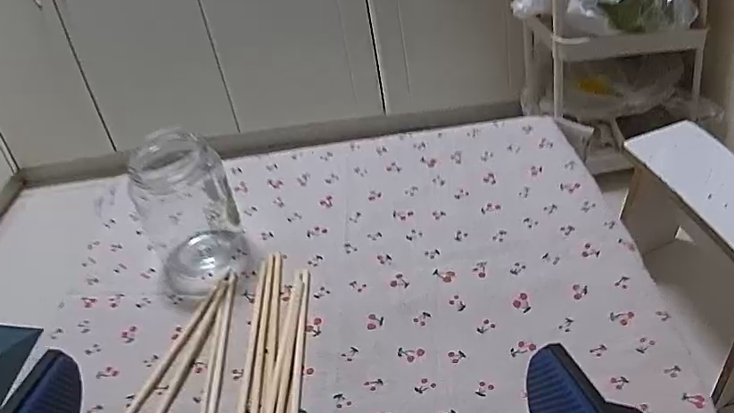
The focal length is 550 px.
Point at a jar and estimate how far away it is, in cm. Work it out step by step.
Position in the image: (178, 186)
Endpoints: (141, 224), (232, 196)
Apparent size = √((232 − 141)² + (224 − 196)²) = 95 px
Actual size ≈ 7.9 cm
Distance = focal length × actual size / apparent size = 550 × 7.9 / 95 = 45.7 cm
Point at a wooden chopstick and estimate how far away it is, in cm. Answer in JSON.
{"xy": [209, 303], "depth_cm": 45.7}
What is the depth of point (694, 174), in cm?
67.1
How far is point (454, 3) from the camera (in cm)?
111.2
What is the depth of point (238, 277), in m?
0.480
